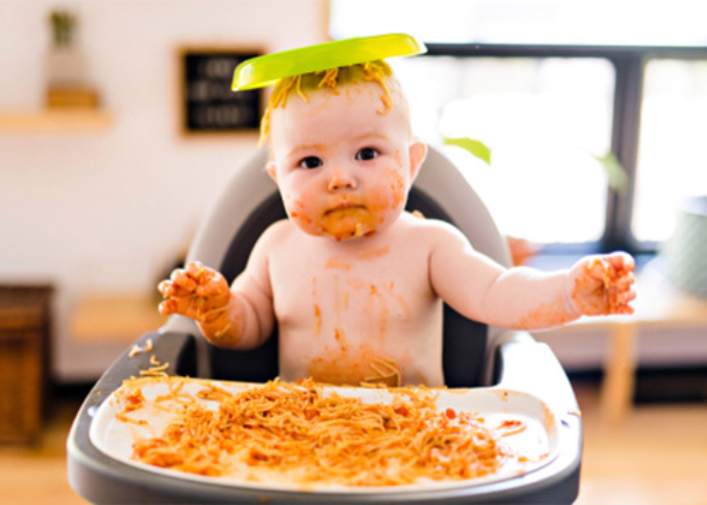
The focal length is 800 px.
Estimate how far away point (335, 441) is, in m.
0.724
